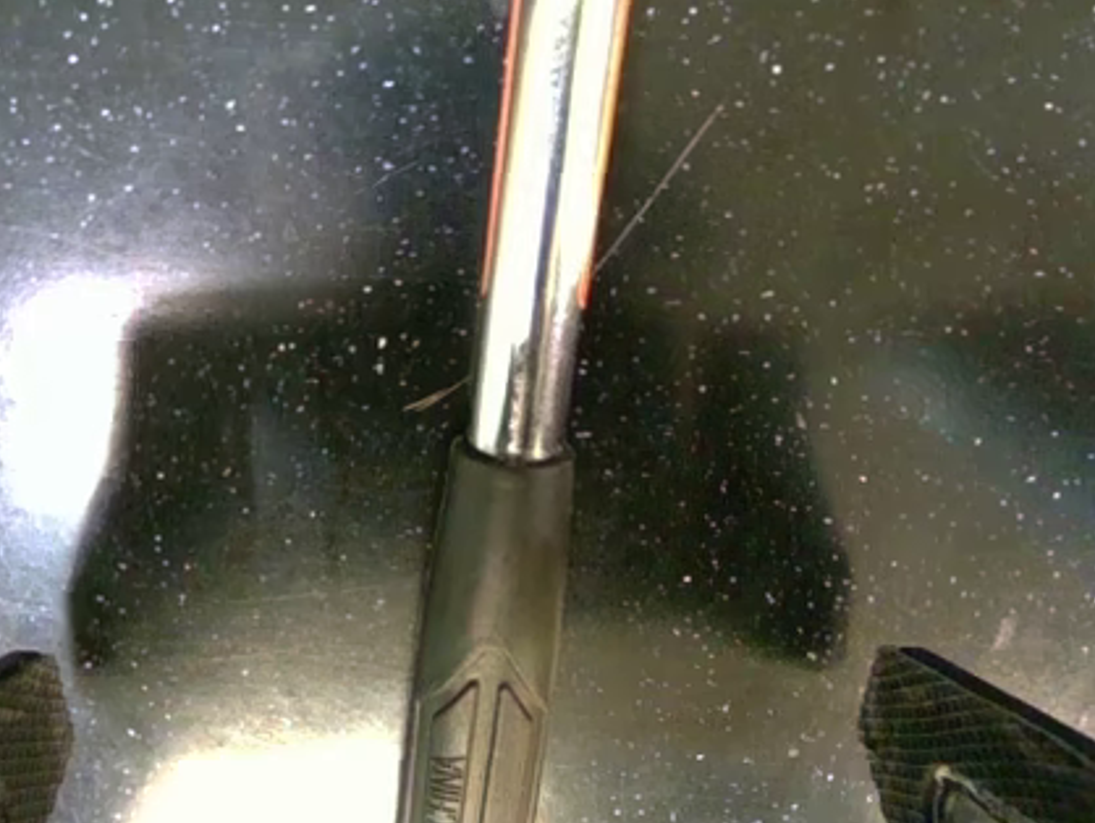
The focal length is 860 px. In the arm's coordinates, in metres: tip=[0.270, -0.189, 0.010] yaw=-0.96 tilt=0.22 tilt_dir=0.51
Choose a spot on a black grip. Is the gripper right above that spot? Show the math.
Black grip: at (478, 656)
Going straight down, the gripper lands at: (469, 664)
Offset right in the image ~ 0.001 m
Offset up in the image ~ 0.004 m
Image right, in the arm's axes = (cos(yaw), sin(yaw)) = (cos(-0.96), sin(-0.96)) = (0.574, -0.819)
Image up, in the arm's axes = (-sin(yaw), cos(yaw)) = (0.819, 0.574)
Move = offset right * image right + offset up * image up = 0.001 * (0.574, -0.819) + 0.004 * (0.819, 0.574) = (0.004, 0.001) m
Goal = tip + move = (0.270, -0.189) + (0.004, 0.001) = (0.274, -0.188) m
Distance to move = sqrt(0.004**2 + 0.001**2) = 0.004 m
Lined up (within 0.02 m)? 0.004 < 0.02, so yes
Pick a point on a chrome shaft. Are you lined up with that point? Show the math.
Chrome shaft: at (551, 158)
Going straight down, the gripper lands at: (469, 664)
Offset right in the image ~ 0.007 m
Offset up in the image ~ 0.057 m
Image right, in the arm's axes = (cos(yaw), sin(yaw)) = (cos(-0.96), sin(-0.96)) = (0.574, -0.819)
Image up, in the arm's axes = (-sin(yaw), cos(yaw)) = (0.819, 0.574)
Move = offset right * image right + offset up * image up = 0.007 * (0.574, -0.819) + 0.057 * (0.819, 0.574) = (0.051, 0.027) m
Goal = tip + move = (0.270, -0.189) + (0.051, 0.027) = (0.321, -0.162) m
Distance to move = sqrt(0.051**2 + 0.027**2) = 0.058 m
Lined up (within 0.02 m)? 0.058 >= 0.02, so no
